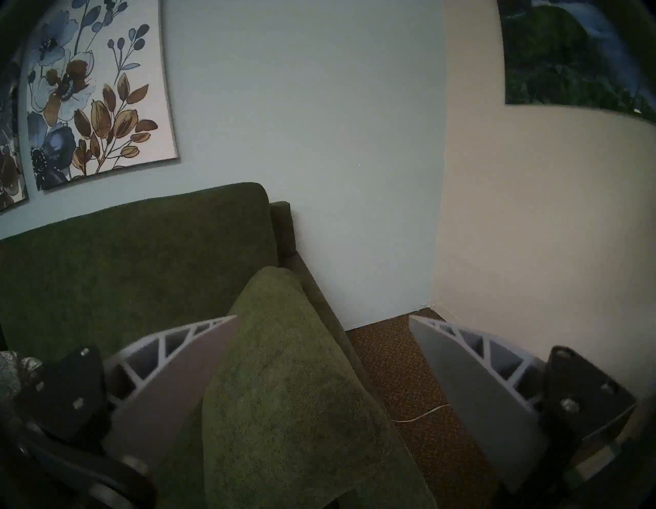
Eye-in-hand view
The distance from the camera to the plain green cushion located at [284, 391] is 286 mm.
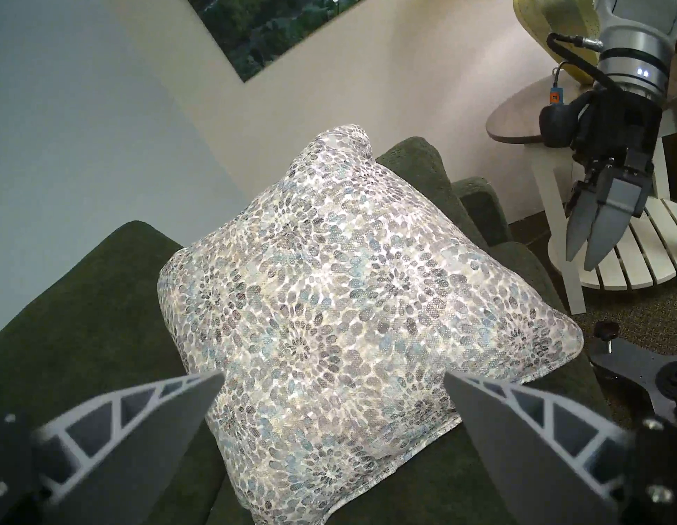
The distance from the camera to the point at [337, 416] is 320 mm.
